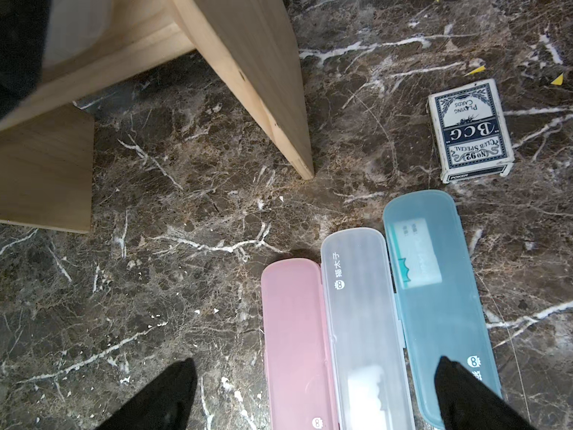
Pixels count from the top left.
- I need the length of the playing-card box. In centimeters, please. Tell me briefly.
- My estimate is 9.5 cm.
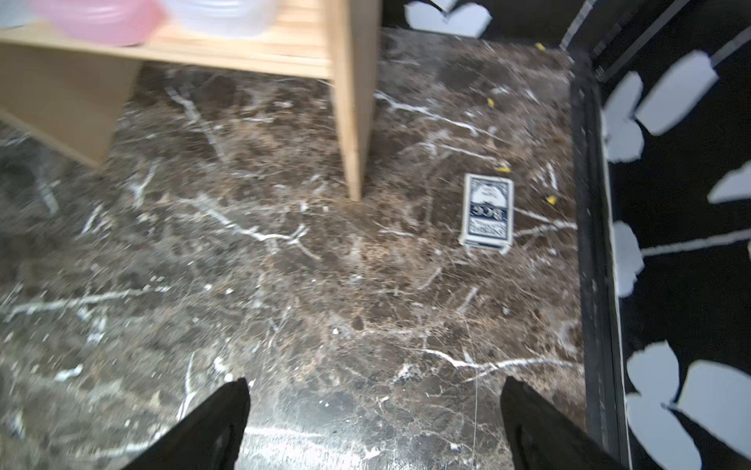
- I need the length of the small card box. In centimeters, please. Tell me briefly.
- My estimate is 9.6 cm.
